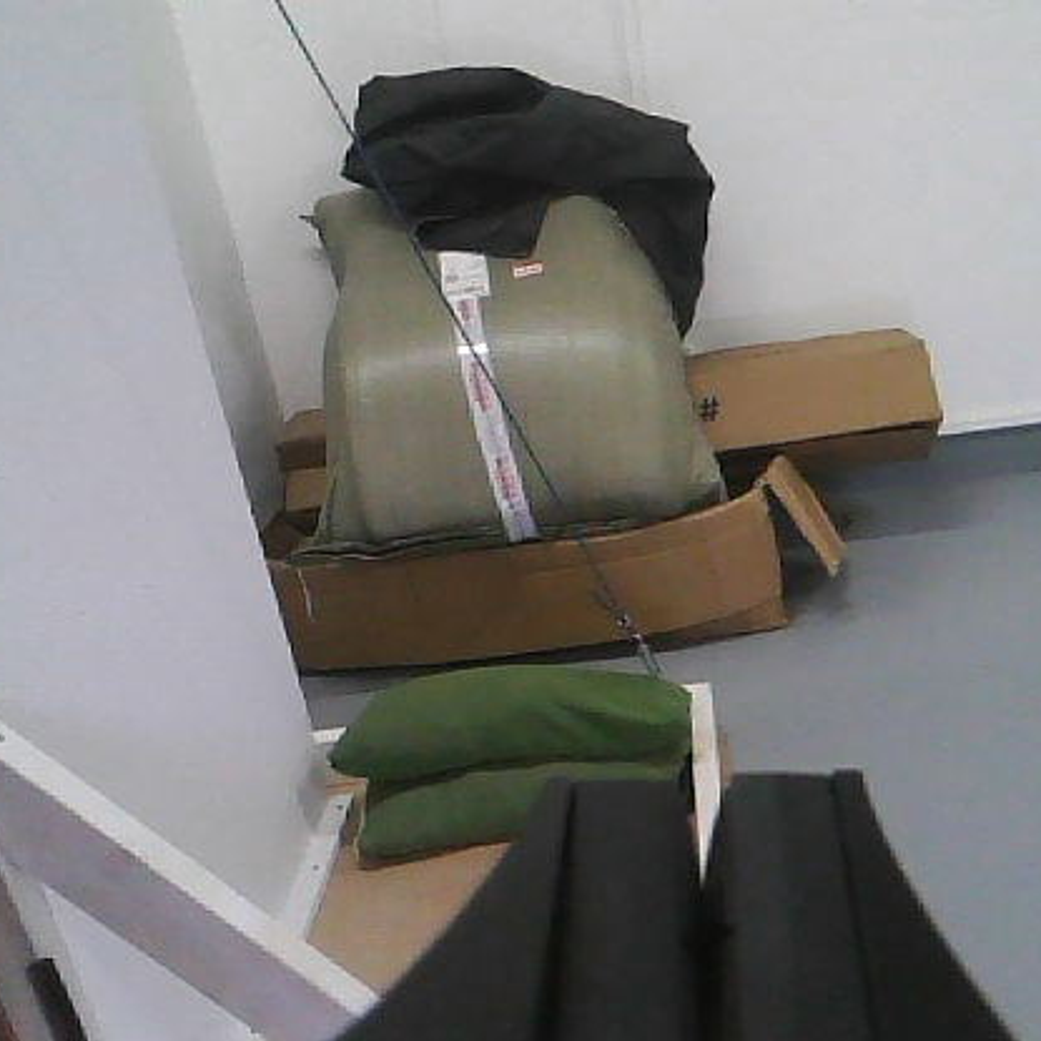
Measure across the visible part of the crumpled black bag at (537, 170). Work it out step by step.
Physical size ≈ 29.1 cm
Edge pixels: (508, 258), (565, 89)
Size in the image = √((565 − 508)² + (258 − 89)²) = 178 px
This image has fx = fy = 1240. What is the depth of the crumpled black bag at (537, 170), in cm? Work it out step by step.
Distance from the camera = focal length × physical size ÷ size in the image = 1240 × 29.1 ÷ 178 = 202.7 cm
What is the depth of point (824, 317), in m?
2.444
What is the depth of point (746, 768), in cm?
174.2
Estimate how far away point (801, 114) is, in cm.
227.4
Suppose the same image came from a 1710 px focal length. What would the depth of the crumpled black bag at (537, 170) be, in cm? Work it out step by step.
Distance from the camera = focal length × physical size ÷ size in the image = 1710 × 29.1 ÷ 178 = 279.6 cm
